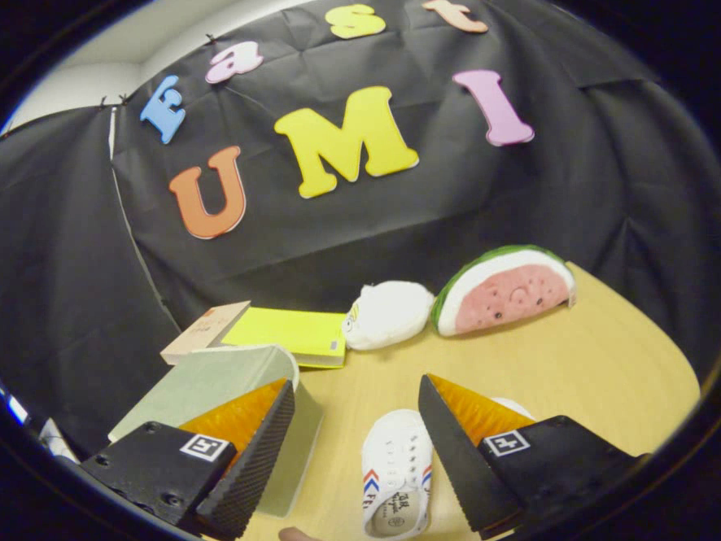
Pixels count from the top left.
If the watermelon-slice plush and the tan book swapped places, which one would move rightward in the picture, the watermelon-slice plush or the tan book?
A. the watermelon-slice plush
B. the tan book

B

Reading this photo left to right like a line of text, which comes first, the yellow-green notebook or the watermelon-slice plush?
A. the watermelon-slice plush
B. the yellow-green notebook

B

Is the white plush toy the wrong answer to 'which is more to the right in this image, the white plush toy or the tan book?'
A. no
B. yes

A

